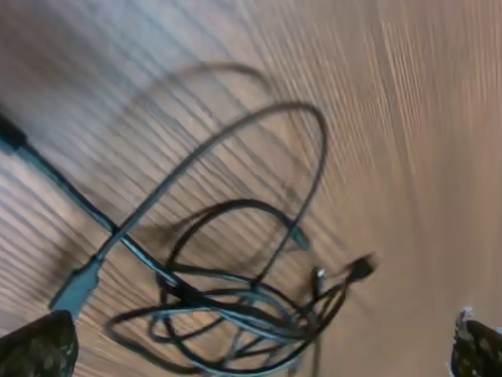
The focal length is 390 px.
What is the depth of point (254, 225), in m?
0.28
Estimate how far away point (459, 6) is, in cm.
29.7
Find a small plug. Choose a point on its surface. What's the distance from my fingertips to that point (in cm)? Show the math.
Where the fingertips would meet: pixel (266, 335), depth ≈ 9.5 cm
Small plug: pixel (72, 295), depth ≈ 21.7 cm
Ahead = object depth − fingertip depth = 21.7 − 9.5 = 12.2 cm
Right of the fingertips ≈ -11.1 cm
Down from the fingertips ≈ 2.1 cm
Distance = √(ahead² + right² + down²) = √(12.2² + (-11.1)² + 2.1²) = 16.6 cm
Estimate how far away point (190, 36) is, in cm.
19.2
